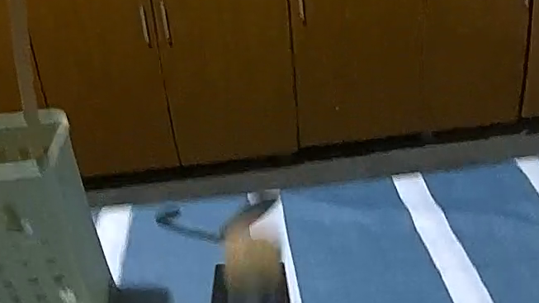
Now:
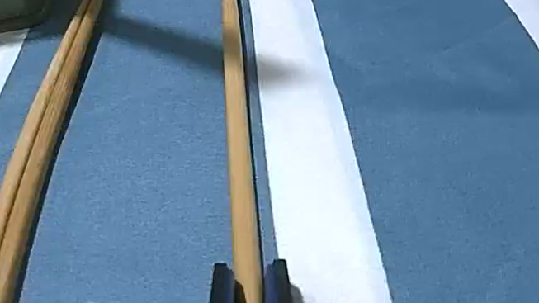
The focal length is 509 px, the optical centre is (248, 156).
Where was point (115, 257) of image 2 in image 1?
out of view
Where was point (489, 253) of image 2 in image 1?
out of view
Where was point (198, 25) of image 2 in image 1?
out of view
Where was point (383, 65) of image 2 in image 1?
out of view
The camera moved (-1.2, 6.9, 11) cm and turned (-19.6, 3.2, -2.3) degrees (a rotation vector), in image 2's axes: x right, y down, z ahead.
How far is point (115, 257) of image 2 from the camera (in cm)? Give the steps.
Same point in image 1: out of view, so can't triangulate
Depth by eye ≈ 13.8 cm
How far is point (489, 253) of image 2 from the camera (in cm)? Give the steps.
Same point in image 1: out of view, so can't triangulate
Depth by eye ≈ 13.4 cm
